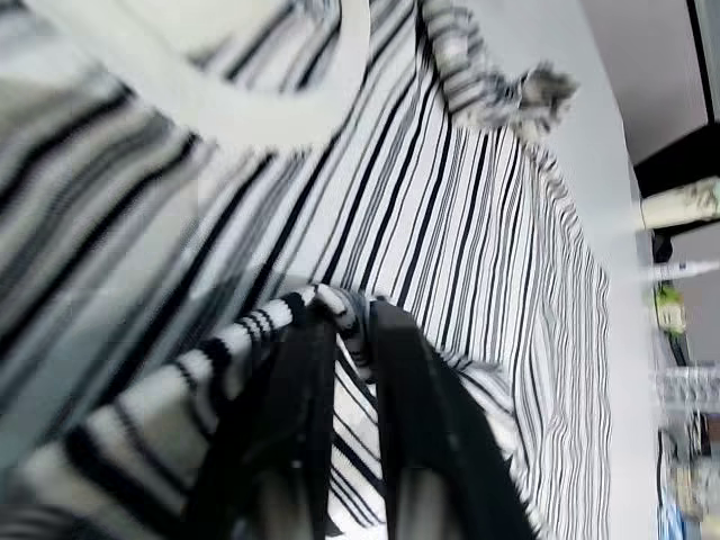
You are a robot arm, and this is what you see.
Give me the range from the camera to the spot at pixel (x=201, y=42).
About 9.3 cm

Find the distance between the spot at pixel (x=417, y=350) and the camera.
About 7.4 cm

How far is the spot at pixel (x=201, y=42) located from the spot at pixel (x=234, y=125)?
About 2.3 cm

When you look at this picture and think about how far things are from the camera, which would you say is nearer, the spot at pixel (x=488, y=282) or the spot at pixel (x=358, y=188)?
The spot at pixel (x=358, y=188)

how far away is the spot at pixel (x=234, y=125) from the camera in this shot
About 9.8 cm

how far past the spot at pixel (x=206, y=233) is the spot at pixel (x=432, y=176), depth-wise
About 8.2 cm

